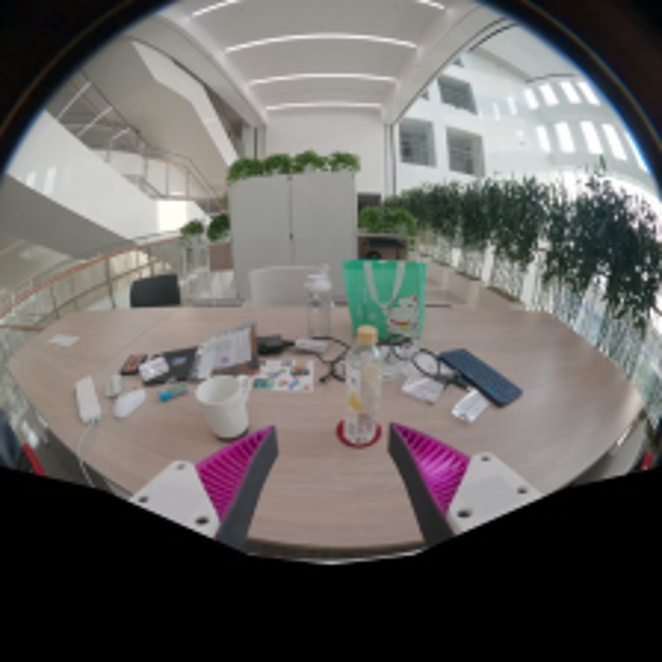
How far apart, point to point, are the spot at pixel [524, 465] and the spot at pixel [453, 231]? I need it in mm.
approx 4230 millimetres
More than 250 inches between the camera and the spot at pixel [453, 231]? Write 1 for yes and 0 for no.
0
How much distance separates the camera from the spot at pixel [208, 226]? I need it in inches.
About 118.3 inches from the camera.
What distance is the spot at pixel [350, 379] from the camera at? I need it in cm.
Somewhere near 40.1 centimetres.
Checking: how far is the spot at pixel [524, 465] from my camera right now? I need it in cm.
33.1 centimetres from the camera.
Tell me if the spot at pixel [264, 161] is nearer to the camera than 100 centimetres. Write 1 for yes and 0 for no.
0
